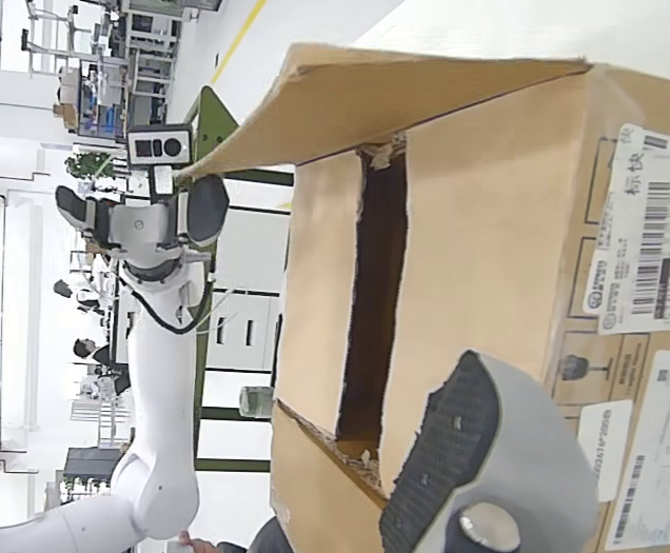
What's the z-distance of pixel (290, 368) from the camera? approx. 18.8 inches
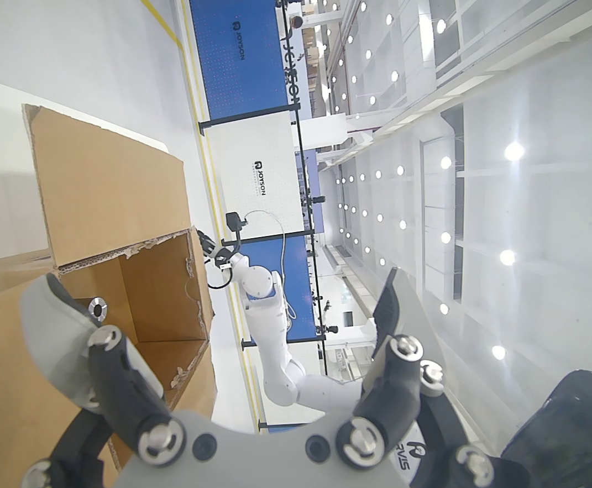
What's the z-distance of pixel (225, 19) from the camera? approx. 109.7 inches
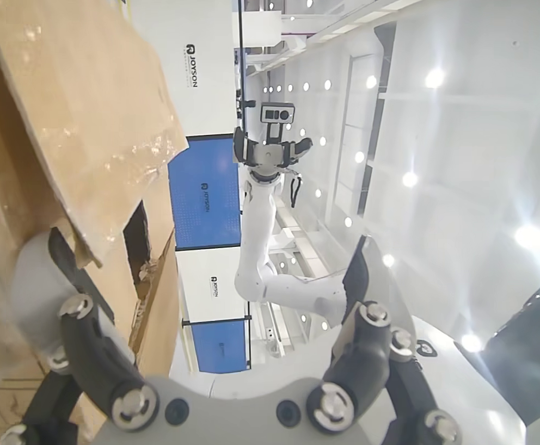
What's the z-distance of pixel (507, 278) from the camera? approx. 143.2 inches
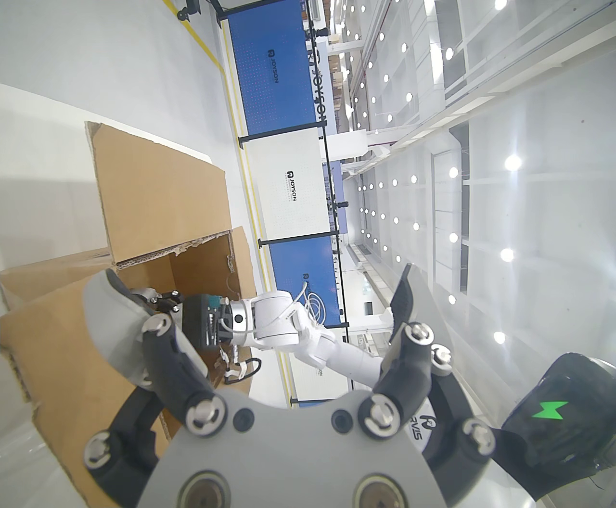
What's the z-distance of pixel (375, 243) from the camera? approx. 306.6 inches
